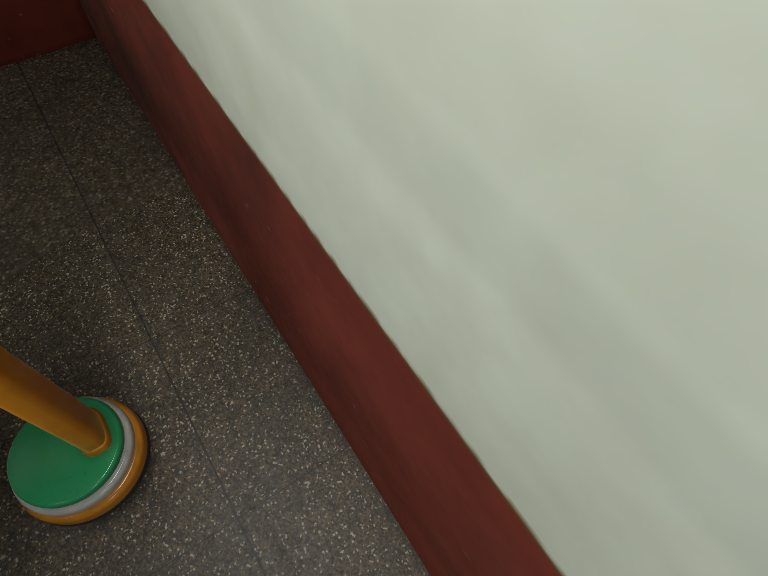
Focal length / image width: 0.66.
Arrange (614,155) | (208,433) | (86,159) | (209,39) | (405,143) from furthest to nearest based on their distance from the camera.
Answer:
(86,159) > (208,433) > (209,39) > (405,143) > (614,155)

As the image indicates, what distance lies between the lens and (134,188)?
2.494 m

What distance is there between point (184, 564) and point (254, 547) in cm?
22.7

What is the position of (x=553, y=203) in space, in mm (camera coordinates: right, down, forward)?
(111, -56, 340)

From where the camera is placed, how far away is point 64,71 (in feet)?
9.534

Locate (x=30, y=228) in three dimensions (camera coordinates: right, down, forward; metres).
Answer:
(-1.606, -0.270, 2.351)

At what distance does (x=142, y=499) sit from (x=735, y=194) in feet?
6.565

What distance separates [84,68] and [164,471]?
7.766 ft

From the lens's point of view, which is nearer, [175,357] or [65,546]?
[65,546]

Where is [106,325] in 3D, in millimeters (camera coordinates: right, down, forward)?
(-1137, 154, 2119)

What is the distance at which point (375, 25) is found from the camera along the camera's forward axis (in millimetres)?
422

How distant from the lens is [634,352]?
1.120 feet

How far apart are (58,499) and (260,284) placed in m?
0.920

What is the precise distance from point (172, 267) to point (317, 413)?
0.935 meters

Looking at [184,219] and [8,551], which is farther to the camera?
[184,219]

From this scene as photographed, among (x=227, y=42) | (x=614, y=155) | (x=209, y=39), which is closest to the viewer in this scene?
(x=614, y=155)

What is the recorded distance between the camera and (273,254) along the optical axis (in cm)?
136.6

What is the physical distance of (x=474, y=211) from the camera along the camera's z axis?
427mm

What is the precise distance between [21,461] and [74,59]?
7.744ft

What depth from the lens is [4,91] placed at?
2804 mm

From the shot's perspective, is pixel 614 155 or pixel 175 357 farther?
pixel 175 357

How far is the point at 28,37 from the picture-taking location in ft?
9.433

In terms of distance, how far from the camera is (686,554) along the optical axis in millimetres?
400
